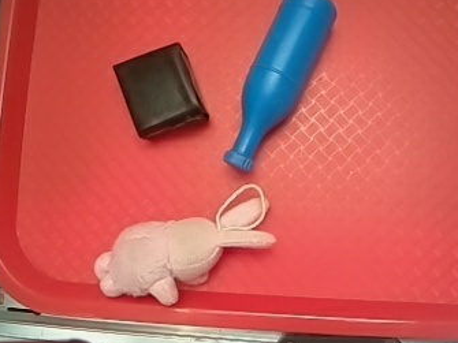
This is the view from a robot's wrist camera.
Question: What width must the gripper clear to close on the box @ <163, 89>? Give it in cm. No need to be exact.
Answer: 4

